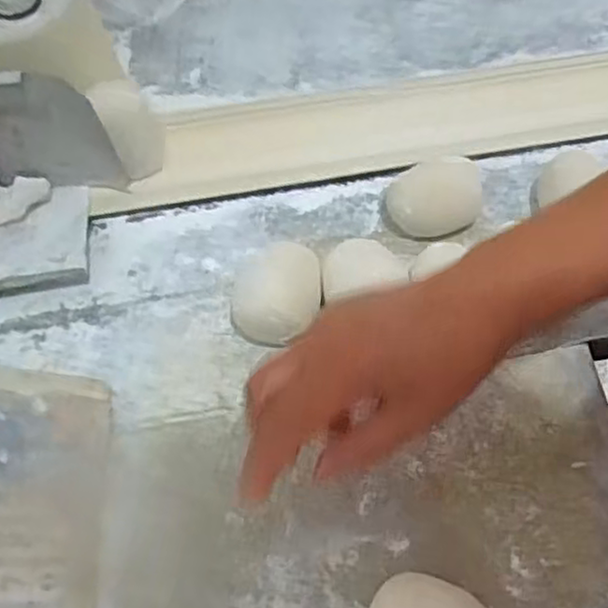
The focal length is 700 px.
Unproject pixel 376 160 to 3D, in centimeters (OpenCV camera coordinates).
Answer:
(5.6, -10.7, 51.2)

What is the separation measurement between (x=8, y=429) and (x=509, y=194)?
0.34 metres

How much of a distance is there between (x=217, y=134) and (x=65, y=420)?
0.24m

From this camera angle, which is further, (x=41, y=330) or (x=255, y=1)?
(x=255, y=1)

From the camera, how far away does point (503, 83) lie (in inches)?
20.96

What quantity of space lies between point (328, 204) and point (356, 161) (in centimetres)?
4.0

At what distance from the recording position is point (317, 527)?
40.5 centimetres

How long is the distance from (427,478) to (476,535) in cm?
4.2

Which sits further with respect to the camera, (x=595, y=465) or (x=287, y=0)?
(x=287, y=0)

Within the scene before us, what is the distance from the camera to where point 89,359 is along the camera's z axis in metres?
0.47

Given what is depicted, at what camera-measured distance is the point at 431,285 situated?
0.32 m

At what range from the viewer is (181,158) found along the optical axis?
1.745 ft

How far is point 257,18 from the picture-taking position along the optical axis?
61.5 centimetres

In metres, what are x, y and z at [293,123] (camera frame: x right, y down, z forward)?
(-0.005, -0.139, 0.537)

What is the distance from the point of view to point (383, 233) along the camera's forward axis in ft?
1.60

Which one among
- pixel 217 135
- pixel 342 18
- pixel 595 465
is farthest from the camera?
pixel 342 18

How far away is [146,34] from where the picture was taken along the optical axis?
0.61 meters

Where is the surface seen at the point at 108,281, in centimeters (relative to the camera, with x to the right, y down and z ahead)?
(-12.4, -1.7, 49.8)

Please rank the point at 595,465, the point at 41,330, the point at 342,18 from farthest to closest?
the point at 342,18, the point at 41,330, the point at 595,465

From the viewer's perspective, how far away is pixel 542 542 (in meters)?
0.38

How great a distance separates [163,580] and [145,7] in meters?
0.46

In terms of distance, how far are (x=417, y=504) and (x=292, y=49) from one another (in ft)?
1.27

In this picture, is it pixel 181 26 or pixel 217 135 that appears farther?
pixel 181 26
